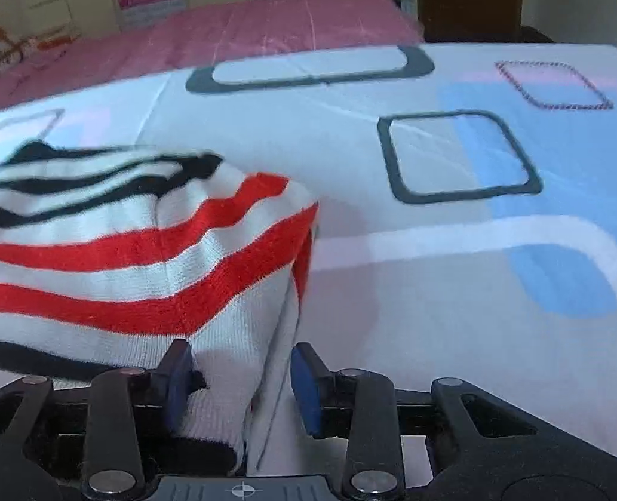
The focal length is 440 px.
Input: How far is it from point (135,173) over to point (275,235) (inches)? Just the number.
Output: 4.4
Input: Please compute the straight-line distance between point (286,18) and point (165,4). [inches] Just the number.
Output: 45.3
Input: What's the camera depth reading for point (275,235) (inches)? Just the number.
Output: 6.8
